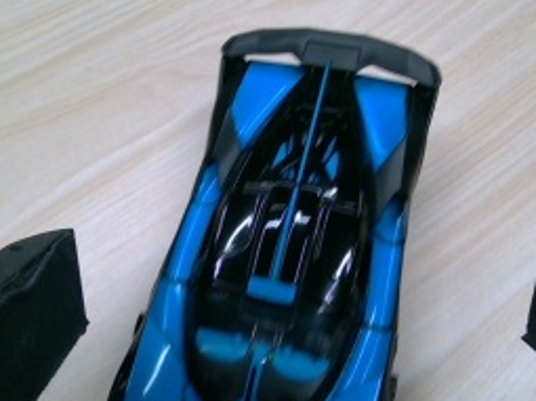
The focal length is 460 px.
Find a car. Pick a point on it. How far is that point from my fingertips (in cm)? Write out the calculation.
Where the fingertips would meet: at (303, 252), depth ≈ 11.4 cm
Car: at (253, 389), depth ≈ 10.8 cm
Ahead = object depth − fingertip depth = 10.8 − 11.4 = -0.6 cm
Right of the fingertips ≈ -1.2 cm
Down from the fingertips ≈ 3.2 cm
Total distance = √(ahead² + right² + down²) = √((-0.6)² + (-1.2)² + 3.2²) = 3.5 cm
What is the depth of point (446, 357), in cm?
13.5
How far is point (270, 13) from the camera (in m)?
0.200
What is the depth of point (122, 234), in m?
0.157
